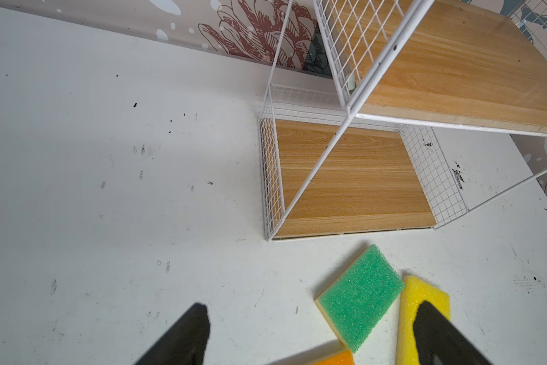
the light green foam sponge at (353,304) maximum length:
11.6 centimetres
distance between the light green foam sponge at (353,304) and the bottom board at (363,195):
15.7 centimetres
depth order the yellow foam sponge at (418,291) vs the bottom board - farther:
The bottom board
